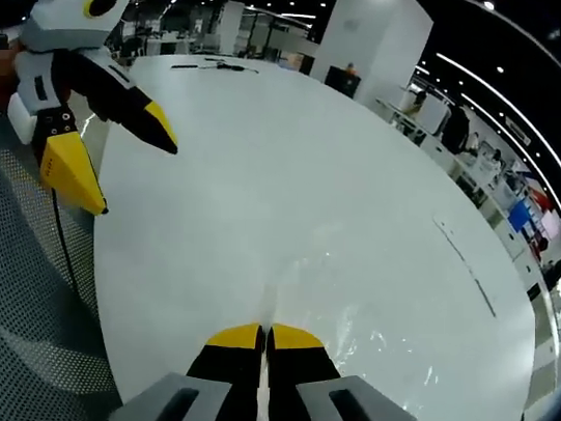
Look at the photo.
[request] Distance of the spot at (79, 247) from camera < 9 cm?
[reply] No
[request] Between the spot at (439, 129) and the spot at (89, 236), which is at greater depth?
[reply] spot at (439, 129)
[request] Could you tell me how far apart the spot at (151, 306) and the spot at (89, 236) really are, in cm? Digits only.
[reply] 10.8
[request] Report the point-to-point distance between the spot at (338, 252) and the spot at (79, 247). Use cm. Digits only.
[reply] 28.7
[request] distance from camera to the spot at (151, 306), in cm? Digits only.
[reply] 14.2
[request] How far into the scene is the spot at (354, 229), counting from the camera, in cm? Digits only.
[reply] 28.8
